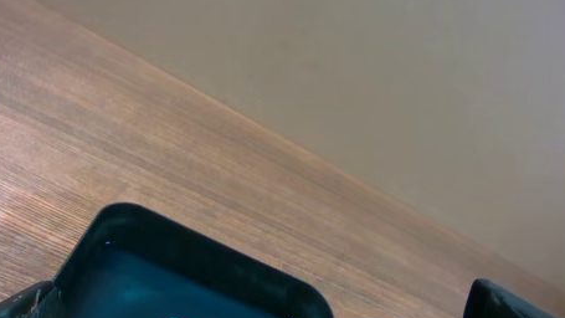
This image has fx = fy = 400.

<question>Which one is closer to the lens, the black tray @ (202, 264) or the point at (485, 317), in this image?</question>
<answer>point at (485, 317)</answer>
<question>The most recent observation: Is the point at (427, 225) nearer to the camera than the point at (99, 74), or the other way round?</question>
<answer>point at (99, 74)</answer>
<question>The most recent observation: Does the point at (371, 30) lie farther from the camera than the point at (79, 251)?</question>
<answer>yes</answer>
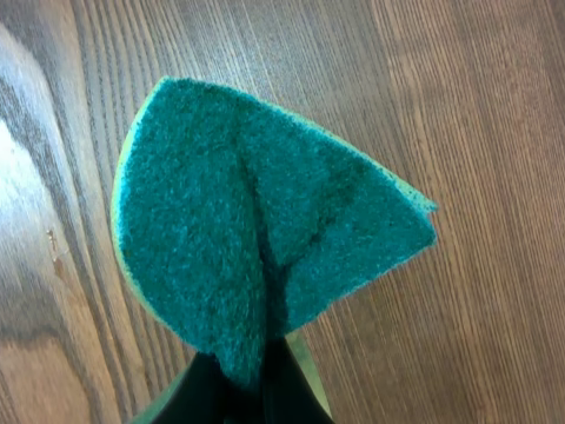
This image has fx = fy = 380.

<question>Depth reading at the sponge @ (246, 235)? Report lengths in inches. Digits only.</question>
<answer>3.1</answer>
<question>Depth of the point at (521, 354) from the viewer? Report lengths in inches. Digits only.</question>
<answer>10.4</answer>
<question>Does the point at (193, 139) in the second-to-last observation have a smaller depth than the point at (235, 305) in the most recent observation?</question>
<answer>no</answer>
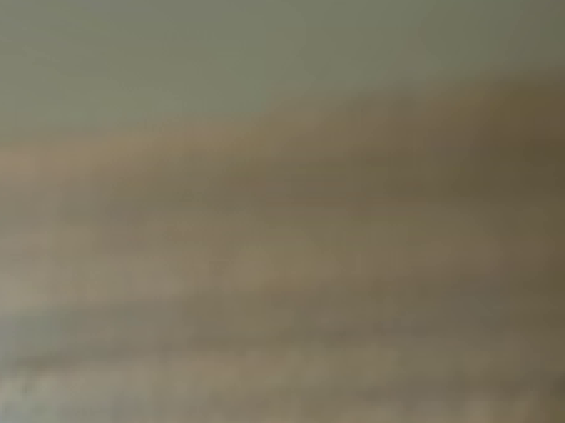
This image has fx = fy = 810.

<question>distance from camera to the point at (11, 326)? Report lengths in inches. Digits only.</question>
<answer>22.5</answer>
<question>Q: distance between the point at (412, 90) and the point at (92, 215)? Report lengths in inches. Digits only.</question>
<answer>11.0</answer>
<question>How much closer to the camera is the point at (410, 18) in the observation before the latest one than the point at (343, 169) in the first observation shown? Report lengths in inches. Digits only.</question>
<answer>16.4</answer>
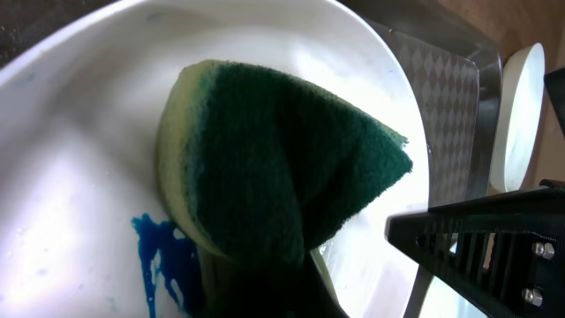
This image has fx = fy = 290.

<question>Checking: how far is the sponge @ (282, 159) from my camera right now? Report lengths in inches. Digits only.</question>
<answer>3.1</answer>
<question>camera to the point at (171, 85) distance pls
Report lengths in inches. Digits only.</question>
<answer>3.5</answer>
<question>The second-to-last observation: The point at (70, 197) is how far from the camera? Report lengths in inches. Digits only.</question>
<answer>25.5</answer>
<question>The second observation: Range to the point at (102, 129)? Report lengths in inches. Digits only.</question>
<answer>8.3</answer>
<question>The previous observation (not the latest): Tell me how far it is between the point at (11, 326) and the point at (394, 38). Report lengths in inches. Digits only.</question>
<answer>14.3</answer>
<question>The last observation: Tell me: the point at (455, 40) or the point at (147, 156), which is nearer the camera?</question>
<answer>point at (147, 156)</answer>
